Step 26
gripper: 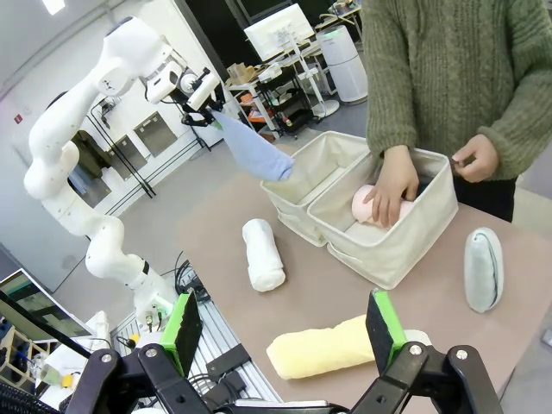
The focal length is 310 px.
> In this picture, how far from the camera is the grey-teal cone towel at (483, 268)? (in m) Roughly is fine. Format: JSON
{"value_m": 0.40}
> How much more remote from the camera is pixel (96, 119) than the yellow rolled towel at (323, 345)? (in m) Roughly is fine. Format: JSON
{"value_m": 3.06}
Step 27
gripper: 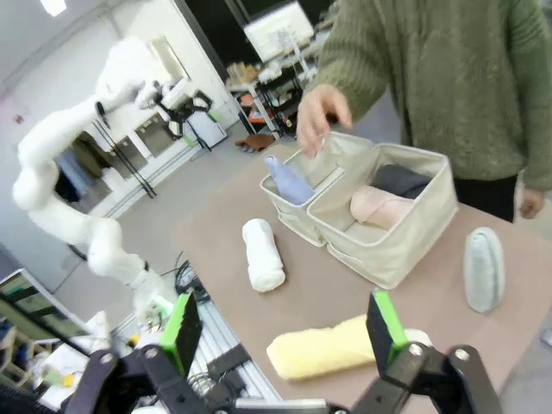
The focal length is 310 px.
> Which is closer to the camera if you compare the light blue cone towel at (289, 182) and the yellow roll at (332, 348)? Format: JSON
{"value": "yellow roll"}
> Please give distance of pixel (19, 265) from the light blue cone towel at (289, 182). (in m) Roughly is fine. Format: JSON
{"value_m": 4.51}
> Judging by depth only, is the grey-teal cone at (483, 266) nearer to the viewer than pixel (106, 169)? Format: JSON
{"value": true}
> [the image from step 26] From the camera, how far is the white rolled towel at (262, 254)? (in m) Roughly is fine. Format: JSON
{"value_m": 0.76}
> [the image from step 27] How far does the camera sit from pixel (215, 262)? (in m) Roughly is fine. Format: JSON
{"value_m": 0.95}
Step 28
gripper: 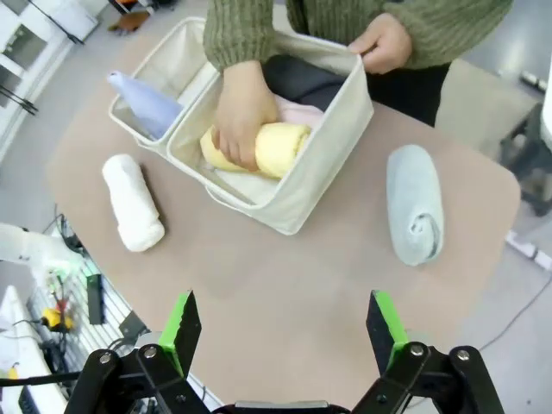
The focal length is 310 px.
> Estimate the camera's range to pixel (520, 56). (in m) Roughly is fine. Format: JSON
{"value_m": 1.30}
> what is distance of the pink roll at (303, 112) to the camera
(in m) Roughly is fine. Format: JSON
{"value_m": 0.48}
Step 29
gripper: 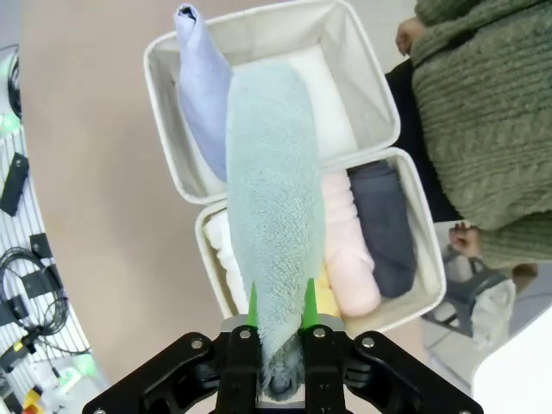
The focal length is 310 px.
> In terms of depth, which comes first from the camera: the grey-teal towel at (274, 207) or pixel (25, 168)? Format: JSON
{"value": "grey-teal towel at (274, 207)"}
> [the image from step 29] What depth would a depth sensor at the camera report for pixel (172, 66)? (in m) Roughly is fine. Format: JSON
{"value_m": 0.40}
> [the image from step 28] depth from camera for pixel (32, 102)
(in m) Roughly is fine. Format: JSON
{"value_m": 2.93}
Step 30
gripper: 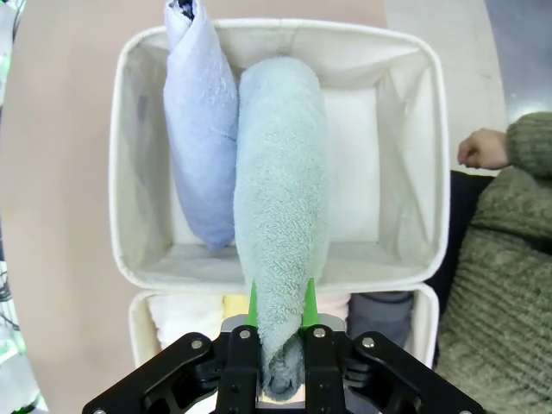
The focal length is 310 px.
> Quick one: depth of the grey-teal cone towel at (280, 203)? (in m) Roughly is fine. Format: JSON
{"value_m": 0.15}
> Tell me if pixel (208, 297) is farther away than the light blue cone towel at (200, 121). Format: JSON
{"value": true}
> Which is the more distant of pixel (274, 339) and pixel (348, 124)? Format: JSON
{"value": "pixel (348, 124)"}
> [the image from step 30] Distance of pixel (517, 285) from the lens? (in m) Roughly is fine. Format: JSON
{"value_m": 0.28}
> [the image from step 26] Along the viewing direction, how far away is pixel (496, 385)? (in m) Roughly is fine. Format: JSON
{"value_m": 0.37}
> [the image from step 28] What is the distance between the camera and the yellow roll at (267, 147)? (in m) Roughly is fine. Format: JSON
{"value_m": 0.46}
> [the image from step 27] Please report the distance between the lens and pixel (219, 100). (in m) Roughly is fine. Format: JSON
{"value_m": 4.42}
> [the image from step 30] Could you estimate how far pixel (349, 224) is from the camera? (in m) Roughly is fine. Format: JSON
{"value_m": 0.37}
